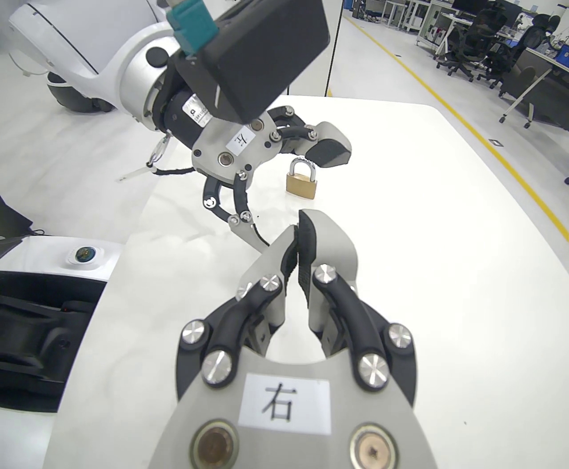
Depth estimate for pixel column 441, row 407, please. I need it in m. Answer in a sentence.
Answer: The depth is 0.17 meters.
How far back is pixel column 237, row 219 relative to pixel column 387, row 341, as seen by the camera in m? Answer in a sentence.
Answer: Pixel column 237, row 219 sits 0.11 meters further back.
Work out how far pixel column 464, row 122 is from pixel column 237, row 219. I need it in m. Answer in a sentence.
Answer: It's about 3.00 meters.
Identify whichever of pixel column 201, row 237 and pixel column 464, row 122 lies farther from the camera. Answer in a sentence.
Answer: Pixel column 464, row 122 is further.
